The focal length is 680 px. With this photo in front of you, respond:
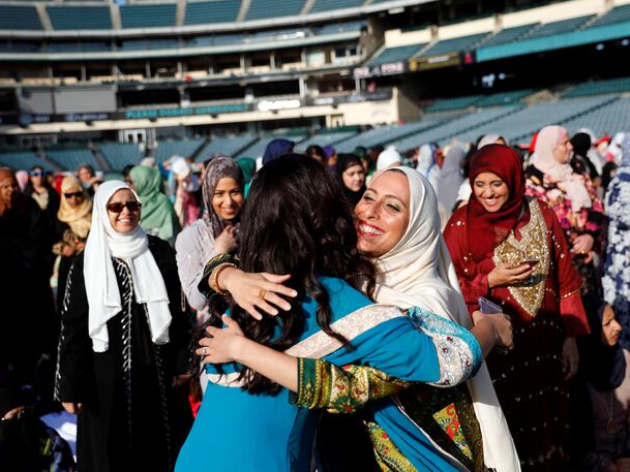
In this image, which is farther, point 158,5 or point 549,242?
point 158,5

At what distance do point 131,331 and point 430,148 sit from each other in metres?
7.11

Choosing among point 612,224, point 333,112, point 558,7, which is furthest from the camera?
point 333,112

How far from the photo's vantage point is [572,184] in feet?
13.1

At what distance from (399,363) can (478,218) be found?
5.39 feet

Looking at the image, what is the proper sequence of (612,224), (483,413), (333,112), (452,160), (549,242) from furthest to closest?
(333,112) > (452,160) > (612,224) > (549,242) > (483,413)

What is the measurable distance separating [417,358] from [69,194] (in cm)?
379

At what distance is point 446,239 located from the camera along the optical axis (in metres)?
3.15

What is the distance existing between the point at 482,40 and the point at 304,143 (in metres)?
9.94

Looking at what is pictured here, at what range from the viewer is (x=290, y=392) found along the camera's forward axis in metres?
1.56

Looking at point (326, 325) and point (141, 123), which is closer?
point (326, 325)

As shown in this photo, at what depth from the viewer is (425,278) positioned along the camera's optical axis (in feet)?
6.33

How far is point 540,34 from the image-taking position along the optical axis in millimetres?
28807

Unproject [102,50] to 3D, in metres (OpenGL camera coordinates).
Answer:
(-12.57, 11.04, -40.95)

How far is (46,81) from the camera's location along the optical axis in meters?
40.5

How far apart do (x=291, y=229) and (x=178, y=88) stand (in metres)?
41.2

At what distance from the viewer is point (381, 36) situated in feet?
127

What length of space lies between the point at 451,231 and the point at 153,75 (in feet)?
139

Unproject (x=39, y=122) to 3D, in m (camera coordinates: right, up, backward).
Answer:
(-15.27, 6.31, -38.31)

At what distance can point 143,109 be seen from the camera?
39.1m

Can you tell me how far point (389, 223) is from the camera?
190cm

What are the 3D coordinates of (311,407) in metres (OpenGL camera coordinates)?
(-0.01, -0.38, -1.51)

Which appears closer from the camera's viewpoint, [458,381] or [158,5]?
[458,381]
